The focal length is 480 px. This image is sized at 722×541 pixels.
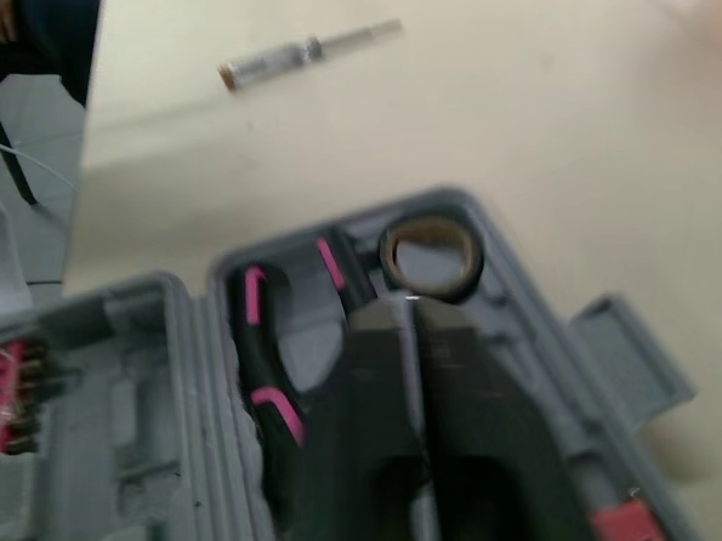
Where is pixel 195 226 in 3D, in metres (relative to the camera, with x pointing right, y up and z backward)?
(-0.085, 0.023, -0.244)

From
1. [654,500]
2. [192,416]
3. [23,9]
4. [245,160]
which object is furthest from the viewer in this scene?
[23,9]

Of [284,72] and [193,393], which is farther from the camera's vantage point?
[284,72]

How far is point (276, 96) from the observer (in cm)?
30.5

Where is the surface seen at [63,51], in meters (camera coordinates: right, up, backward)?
(-0.524, 0.386, -0.831)

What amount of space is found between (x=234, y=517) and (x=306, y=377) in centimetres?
5.4

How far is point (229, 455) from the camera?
0.496 ft

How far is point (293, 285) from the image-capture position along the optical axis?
206 millimetres

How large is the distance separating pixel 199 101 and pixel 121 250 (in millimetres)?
126

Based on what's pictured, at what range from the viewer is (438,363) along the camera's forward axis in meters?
0.071

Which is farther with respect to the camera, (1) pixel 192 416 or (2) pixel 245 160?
(2) pixel 245 160

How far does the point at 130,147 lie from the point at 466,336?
28.6 centimetres

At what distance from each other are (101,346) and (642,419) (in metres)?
0.204

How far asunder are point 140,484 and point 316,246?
112 mm

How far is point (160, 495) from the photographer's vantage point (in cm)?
15.7

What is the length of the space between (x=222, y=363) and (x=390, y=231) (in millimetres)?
88

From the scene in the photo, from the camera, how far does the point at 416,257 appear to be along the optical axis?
0.660ft

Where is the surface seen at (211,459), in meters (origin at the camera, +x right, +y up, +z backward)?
(-0.048, -0.060, -0.150)

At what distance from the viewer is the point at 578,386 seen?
155 millimetres

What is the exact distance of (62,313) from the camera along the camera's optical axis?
194 millimetres

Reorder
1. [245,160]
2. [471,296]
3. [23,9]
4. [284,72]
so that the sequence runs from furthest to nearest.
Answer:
[23,9] > [284,72] > [245,160] > [471,296]

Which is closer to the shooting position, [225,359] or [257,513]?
[257,513]

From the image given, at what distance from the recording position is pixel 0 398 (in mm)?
179
